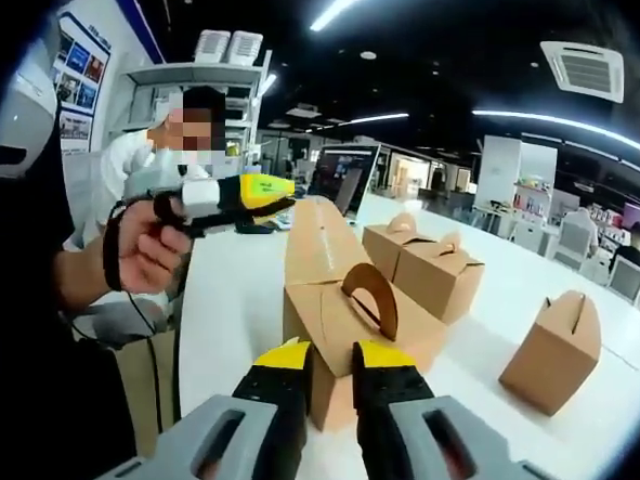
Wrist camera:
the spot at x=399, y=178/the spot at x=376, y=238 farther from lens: spot at x=399, y=178
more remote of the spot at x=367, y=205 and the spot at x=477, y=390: spot at x=367, y=205
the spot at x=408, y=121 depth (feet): 14.9
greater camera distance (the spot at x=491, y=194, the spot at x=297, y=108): spot at x=297, y=108
